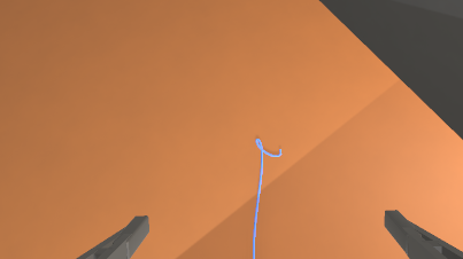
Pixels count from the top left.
What side-to-side motion aligns the claw with pixel (103, 133)? Roughly is fine. Say it as you would aloud.
twenty-five centimetres left

Would the gripper still be short of pixel (103, 133) after advancing 50 centimetres in the direction it points?
no

Does pixel (221, 44) appear on the left or right relative to the tool tip?
left

Approach-axis distance from fingertips to pixel (221, 44), please. Roughly is fine. Say it as you would aloud.
thirty-nine centimetres

How much should the hand move up or down, in its own frame, to line up with pixel (221, 44)? Roughly is fine. Say it as you would aloud.
eleven centimetres up

